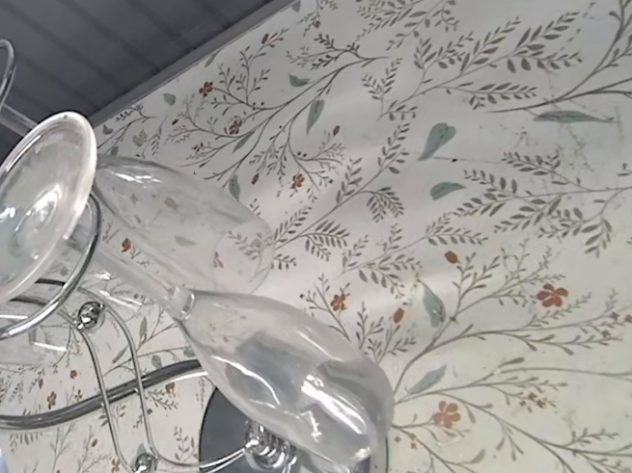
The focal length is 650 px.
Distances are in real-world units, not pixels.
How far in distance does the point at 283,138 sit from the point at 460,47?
0.524ft

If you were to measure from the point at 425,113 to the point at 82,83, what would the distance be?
0.465m

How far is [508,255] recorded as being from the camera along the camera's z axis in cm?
46.7

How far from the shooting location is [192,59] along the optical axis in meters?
0.726

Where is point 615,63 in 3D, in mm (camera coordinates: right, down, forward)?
(175, -104, 476)

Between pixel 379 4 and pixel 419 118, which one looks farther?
pixel 379 4

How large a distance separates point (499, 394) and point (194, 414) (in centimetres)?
24.0

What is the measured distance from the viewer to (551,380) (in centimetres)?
43.0

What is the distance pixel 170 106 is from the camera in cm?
72.2

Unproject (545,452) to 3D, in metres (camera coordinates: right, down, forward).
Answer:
(0.115, 0.109, 0.418)

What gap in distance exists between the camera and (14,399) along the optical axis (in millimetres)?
695

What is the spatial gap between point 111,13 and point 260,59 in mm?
190

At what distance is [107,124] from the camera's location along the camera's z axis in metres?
0.783

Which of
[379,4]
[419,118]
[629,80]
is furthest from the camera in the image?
[379,4]

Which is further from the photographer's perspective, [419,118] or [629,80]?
[419,118]

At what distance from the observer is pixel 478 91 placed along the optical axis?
0.519 m

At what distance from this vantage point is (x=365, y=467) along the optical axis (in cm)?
44.9

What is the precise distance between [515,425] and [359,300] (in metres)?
0.127

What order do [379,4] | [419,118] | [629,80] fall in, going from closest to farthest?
[629,80], [419,118], [379,4]

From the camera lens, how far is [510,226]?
0.473 m

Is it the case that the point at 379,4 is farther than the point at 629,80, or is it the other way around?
the point at 379,4

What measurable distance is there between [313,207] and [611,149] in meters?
0.204

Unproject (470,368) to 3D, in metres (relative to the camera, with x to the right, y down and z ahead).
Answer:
(0.086, 0.075, 0.453)
